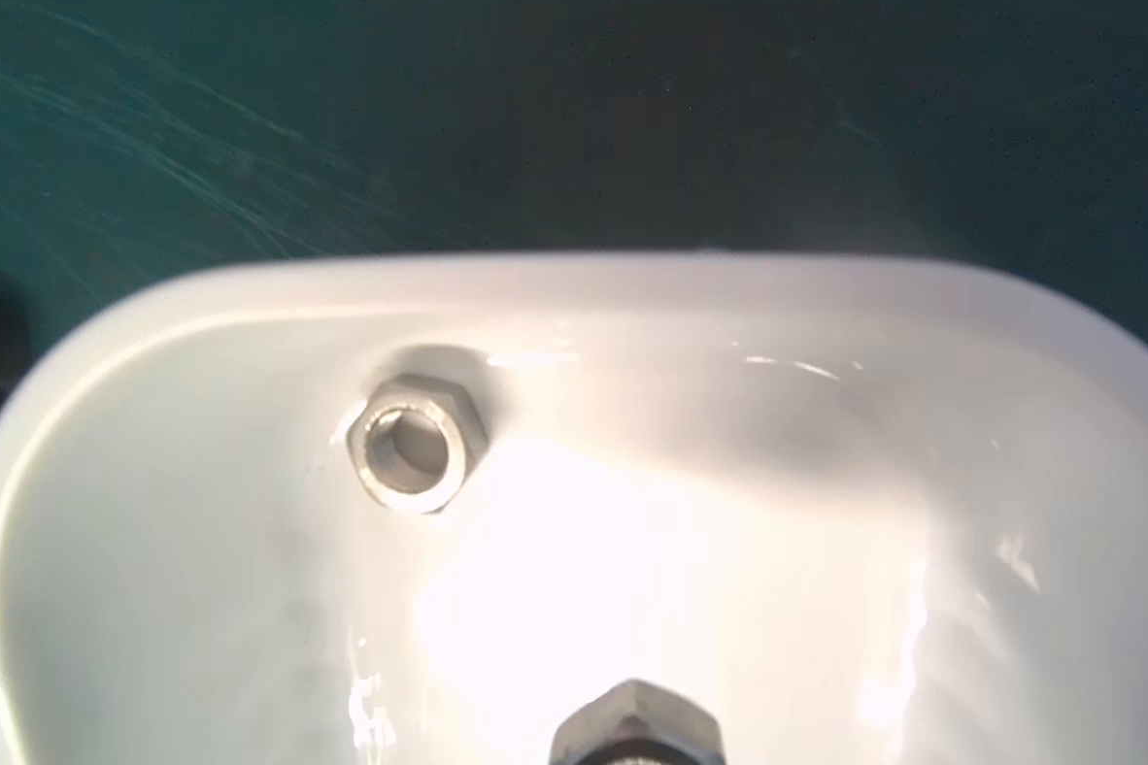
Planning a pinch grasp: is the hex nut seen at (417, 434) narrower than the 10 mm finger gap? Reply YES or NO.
NO

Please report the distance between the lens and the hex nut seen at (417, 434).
131 mm

